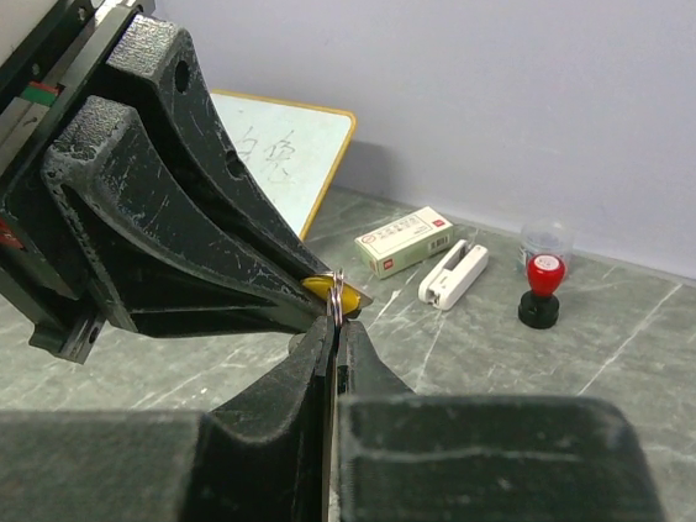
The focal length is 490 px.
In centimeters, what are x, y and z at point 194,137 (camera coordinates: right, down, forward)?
(-4.1, -3.3, 13.2)

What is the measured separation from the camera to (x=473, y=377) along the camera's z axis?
0.47 meters

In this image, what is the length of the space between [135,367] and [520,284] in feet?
1.45

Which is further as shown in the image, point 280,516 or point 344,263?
point 344,263

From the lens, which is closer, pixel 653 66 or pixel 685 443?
pixel 685 443

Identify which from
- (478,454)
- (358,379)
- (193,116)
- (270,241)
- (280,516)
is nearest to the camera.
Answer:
(478,454)

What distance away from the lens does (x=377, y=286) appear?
58.5cm

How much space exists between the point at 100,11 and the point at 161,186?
48 mm

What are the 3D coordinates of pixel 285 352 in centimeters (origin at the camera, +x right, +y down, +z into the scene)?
(-6.7, 9.8, 52.2)

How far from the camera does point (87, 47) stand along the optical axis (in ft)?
0.36

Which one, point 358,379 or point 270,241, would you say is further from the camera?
point 270,241

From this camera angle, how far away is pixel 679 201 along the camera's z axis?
1.700ft

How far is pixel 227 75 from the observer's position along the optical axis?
0.81 metres

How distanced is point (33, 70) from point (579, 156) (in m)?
0.56

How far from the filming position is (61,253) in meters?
0.12

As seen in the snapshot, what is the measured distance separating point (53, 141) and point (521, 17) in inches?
20.76

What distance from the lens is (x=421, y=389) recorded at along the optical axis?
0.46 metres

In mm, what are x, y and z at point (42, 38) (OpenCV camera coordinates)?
(-67, -49, 109)

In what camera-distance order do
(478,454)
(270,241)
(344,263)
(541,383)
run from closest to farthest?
(478,454) < (270,241) < (541,383) < (344,263)

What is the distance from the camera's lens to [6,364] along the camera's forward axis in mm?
557

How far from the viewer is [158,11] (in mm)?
815

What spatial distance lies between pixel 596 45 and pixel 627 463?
555 mm

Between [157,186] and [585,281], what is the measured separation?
1.770 ft
